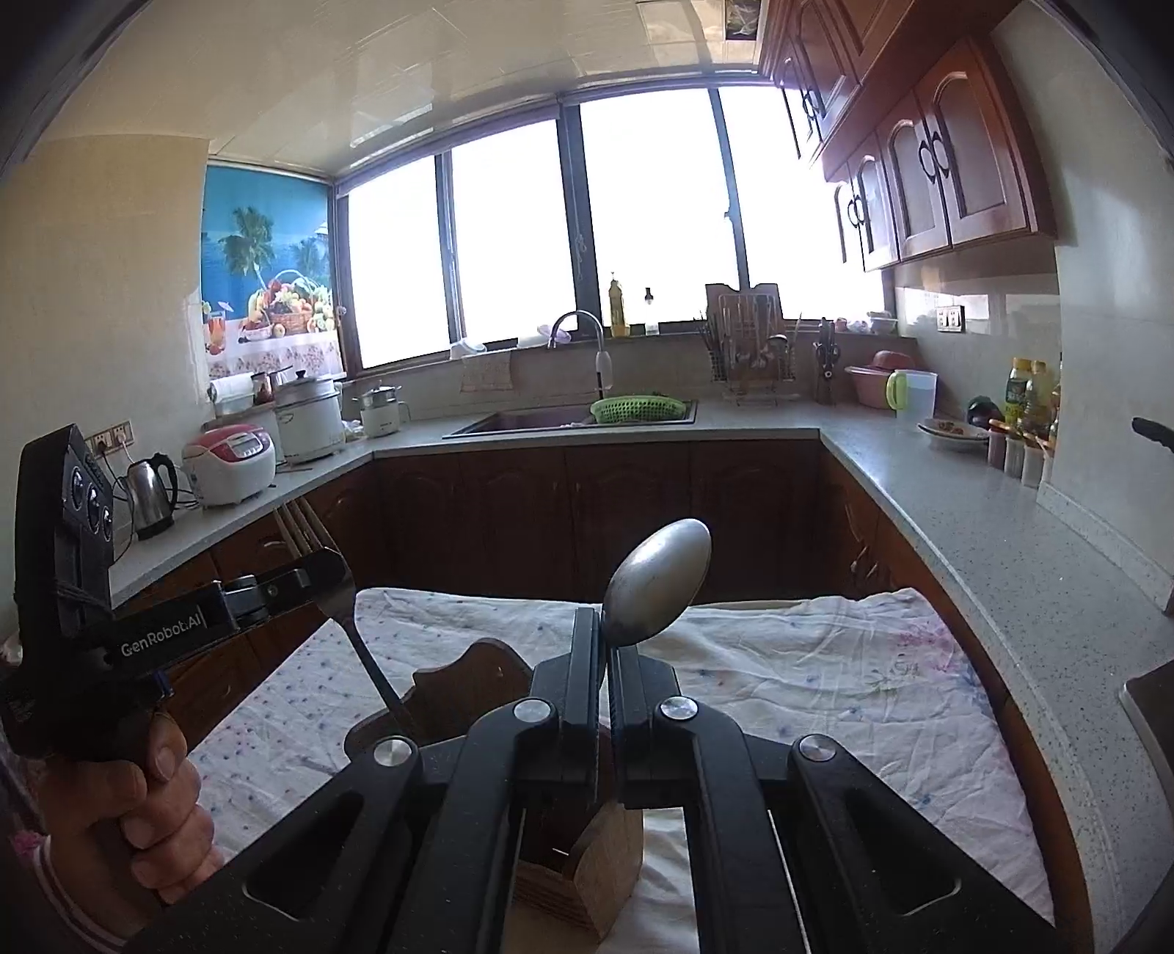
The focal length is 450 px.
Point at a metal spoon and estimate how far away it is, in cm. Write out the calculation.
Pixel: (658, 581)
Endpoints: (605, 642), (705, 525)
Span in the image = √((705 - 605)² + (642 - 525)²) = 154 px
True span ≈ 4.1 cm
Depth = focal length × true span / span in the image = 450 × 4.1 / 154 = 12.0 cm
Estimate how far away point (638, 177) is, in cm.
155.5
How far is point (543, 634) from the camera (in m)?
0.49
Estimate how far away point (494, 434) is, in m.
1.40
